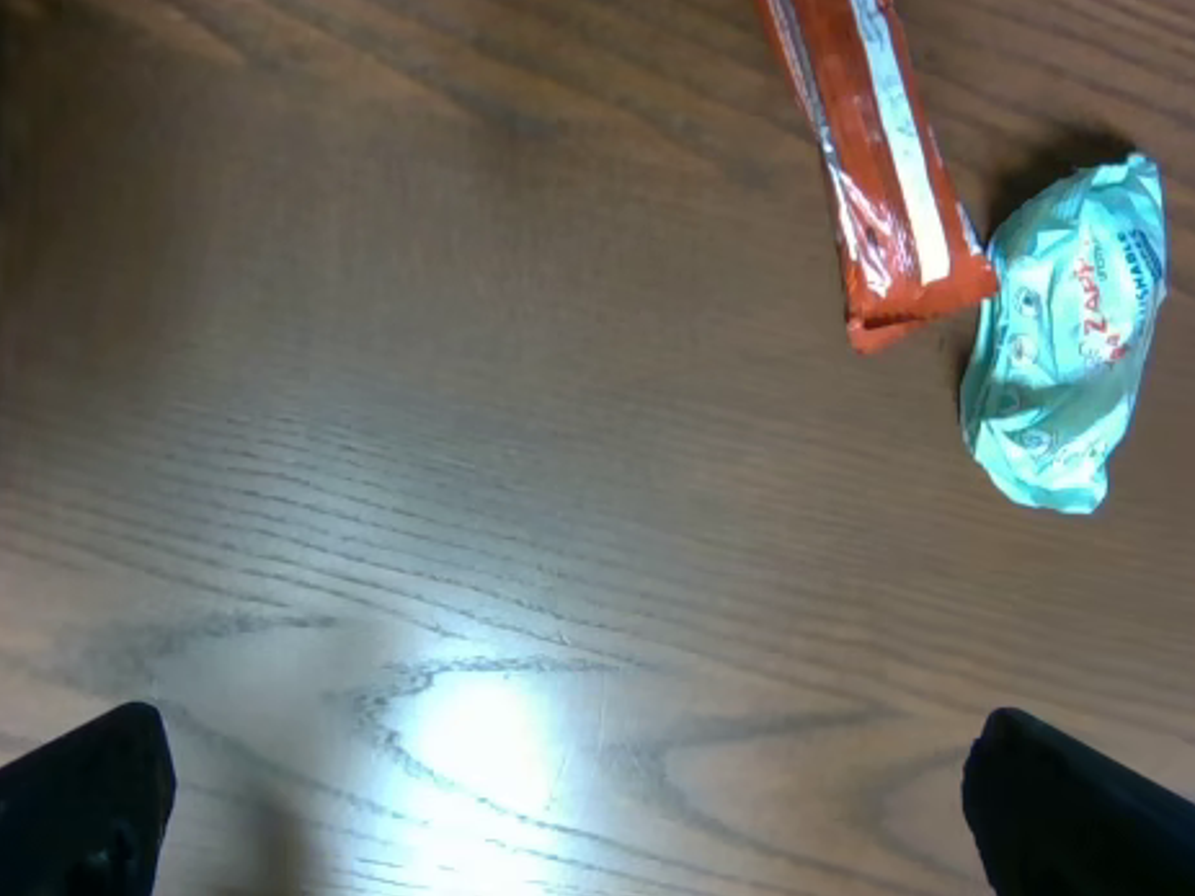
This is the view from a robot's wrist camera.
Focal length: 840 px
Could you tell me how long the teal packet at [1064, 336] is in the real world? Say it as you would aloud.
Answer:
twelve centimetres
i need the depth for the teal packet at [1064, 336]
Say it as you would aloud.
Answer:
twenty-eight centimetres
